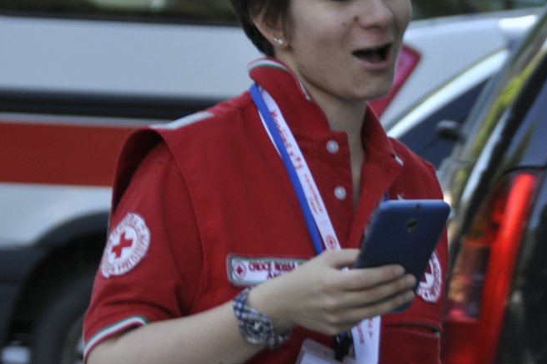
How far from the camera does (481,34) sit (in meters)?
13.6

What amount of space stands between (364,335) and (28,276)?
9.38 metres

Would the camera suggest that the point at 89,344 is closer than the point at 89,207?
Yes

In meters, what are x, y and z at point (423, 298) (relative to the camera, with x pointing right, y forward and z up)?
(0.19, 4.23, -0.15)

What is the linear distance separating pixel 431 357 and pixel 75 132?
925cm

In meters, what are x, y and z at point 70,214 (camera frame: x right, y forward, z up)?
(-0.80, 13.35, -0.13)

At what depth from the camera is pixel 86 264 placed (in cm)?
1358

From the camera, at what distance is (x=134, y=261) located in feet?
12.9

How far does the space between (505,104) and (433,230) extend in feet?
10.8

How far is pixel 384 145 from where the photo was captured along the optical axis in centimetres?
434

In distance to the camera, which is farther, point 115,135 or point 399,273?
point 115,135

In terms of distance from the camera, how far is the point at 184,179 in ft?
13.1

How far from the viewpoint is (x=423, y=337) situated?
424 centimetres

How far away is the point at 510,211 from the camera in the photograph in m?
6.61

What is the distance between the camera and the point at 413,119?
34.8 feet

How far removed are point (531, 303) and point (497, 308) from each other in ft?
0.27

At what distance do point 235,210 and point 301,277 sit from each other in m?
0.31

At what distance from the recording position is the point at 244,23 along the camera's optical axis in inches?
172

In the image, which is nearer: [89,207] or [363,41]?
[363,41]

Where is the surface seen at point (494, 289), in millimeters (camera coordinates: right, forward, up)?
(429, 6567, -210)

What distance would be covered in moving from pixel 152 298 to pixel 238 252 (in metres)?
0.12
